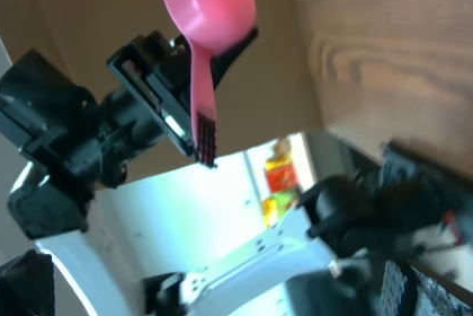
How far are the fingers' ends from the pink scoop?
a. 0.045 m
b. 0.118 m
c. 0.191 m
d. 0.073 m
c
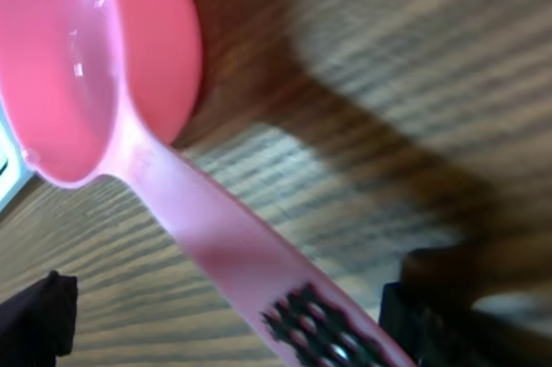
How far are the fingers' ends from the pink scoop?
a. 0.157 m
b. 0.045 m
c. 0.084 m
c
